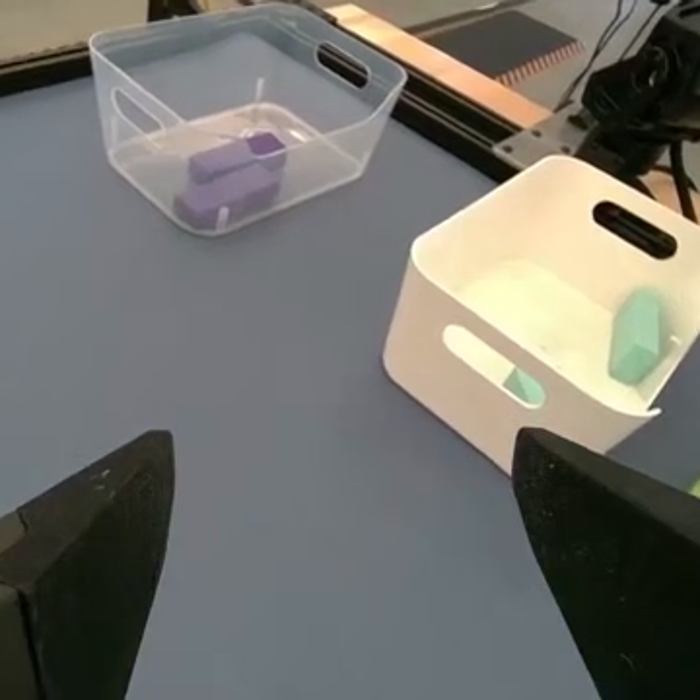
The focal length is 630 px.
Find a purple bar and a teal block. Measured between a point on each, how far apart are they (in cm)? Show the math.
Purple bar: at (244, 191), depth ≈ 40.2 cm
Teal block: at (640, 333), depth ≈ 37.2 cm
Gap across the image ≈ 25.4 cm
Depth gap = 40.2 − 37.2 = 3.0 cm
Total distance = √(gap across the image² + depth gap²) = √(25.4² + 3.0²) = 25.6 cm
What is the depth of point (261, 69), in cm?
52.7
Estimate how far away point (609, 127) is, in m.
0.470
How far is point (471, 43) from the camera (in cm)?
278.8
